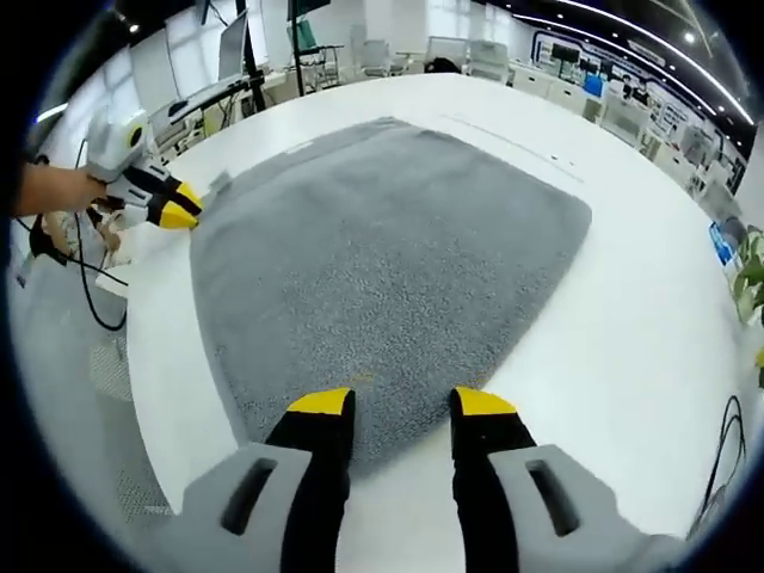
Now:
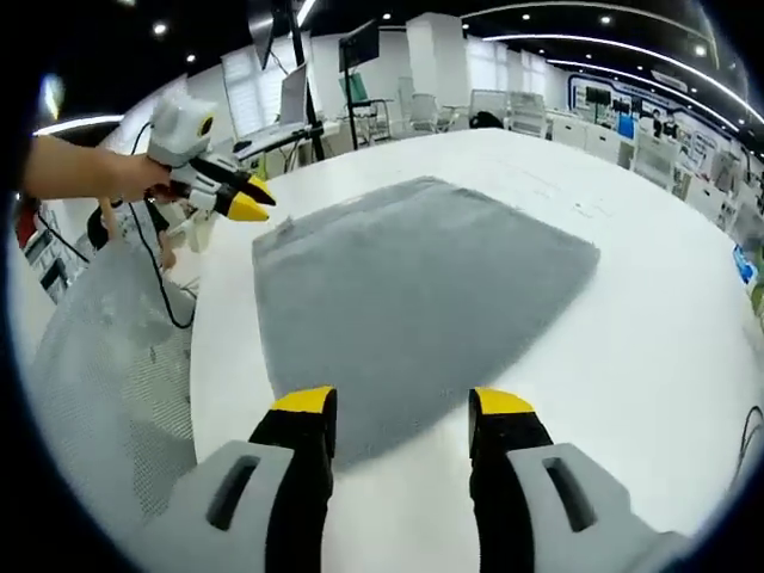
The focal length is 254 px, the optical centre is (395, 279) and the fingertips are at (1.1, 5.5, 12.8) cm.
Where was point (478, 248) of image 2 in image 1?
[454, 202]
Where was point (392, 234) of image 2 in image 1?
[350, 184]
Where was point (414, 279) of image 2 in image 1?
[381, 241]
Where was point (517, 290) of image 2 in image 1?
[505, 257]
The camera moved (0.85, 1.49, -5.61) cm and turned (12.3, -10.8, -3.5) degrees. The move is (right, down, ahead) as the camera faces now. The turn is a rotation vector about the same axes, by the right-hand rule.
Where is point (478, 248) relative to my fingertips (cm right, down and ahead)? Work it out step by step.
Same point in image 1: (454, 202)
Lens distortion: small
Without the rotation = (454, 202) rotated by (-12.3, 10.8, 3.5) degrees = (507, 261)
Disparity in x = 507 − 478 = 29 px
Pixels from centre = 507 − 395 = 112 px
Depth = (focal length × move right − pixels from centre × move ahead) / disparity = (254 × 0.85 − 112 × (-5.61)) / 29 = (215.9 − (-628.32)) / 29 = 844.22 / 29 = 29.1 cm
Right of the camera ≈ 9.9 cm
Down from the camera ≈ -3.7 cm
From the fingertips = (right, down, depth) − fingertips = (9.9, -3.7, 29.1) − (1.1, 5.5, 12.8) = (8.8, -9.2, 16.3) cm
Is that point where the fingertips would close? no
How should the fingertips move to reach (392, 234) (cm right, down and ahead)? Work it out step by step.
Same point in image 1: (350, 184)
Lens distortion: too large to triangulate
Depth by eye ≈ 33.3 cm
Right of the camera = (x − centre x) × depth / focal length = (392 − 395) × 33.3 / 254 = -0.4 cm
Down from the camera = (y − centre y) × depth / focal length = (234 − 279) × 33.3 / 254 = -5.9 cm
From the fingertips = (right, down, depth) − fingertips = (-0.4, -5.9, 33.3) − (1.1, 5.5, 12.8) = (-1.5, -11.4, 20.5) cm
Is that point where the fingertips would close? no
